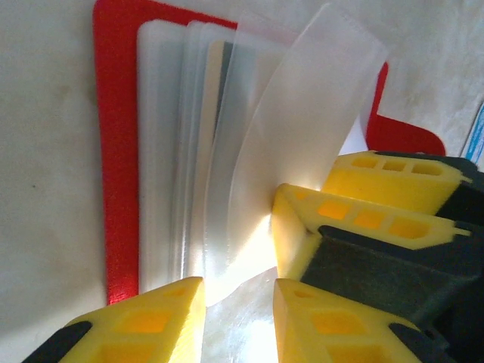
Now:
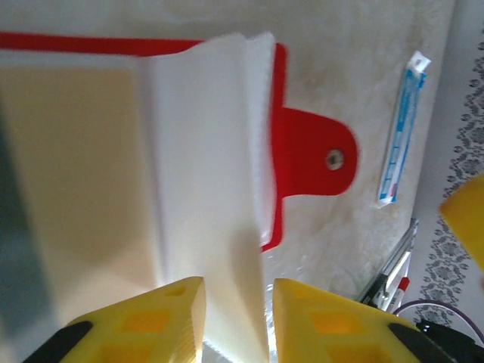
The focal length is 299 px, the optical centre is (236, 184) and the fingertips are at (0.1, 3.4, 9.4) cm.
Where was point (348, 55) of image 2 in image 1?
[442, 80]
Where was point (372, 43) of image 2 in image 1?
[462, 72]
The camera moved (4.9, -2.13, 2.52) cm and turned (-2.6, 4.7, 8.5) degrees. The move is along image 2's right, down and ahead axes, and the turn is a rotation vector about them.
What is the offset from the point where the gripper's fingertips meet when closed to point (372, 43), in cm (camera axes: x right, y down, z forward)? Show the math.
Same point in image 1: (462, 72)
Lens distortion: small
With the camera's turn undone = (462, 72) rotated by (2.6, -4.7, -8.5) degrees = (411, 33)
Parallax in x = 411 − 372 = 39 px
Pixels from centre = 411 − 236 = 175 px
Depth = (focal length × move right − pixels from centre × move ahead) / parallax = (299 × 4.9 − 175 × 2.52) / 39 = (1465.1 − 441) / 39 = 1024.1 / 39 = 26.3 cm
Right of the camera ≈ 12.1 cm
Down from the camera ≈ -12.6 cm
From the fingertips = (right, down, depth) − fingertips = (12.1, -12.6, 26.3) − (0.1, 3.4, 9.4) = (12.0, -16.0, 16.9) cm
Would closing now pinch that exact spot? no
